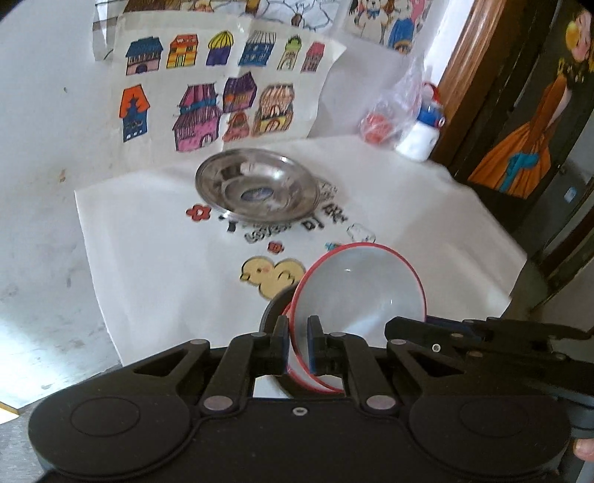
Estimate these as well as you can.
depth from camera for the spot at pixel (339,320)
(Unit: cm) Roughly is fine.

~17 centimeters

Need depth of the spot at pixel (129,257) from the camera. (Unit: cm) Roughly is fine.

~26 centimeters

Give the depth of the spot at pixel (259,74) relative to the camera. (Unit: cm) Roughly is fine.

~36 centimeters

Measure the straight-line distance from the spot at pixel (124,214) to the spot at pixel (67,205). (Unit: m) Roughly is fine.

~0.13 meters

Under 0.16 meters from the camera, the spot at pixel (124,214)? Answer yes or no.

No

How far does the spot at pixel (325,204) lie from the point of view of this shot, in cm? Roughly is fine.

~40 centimeters

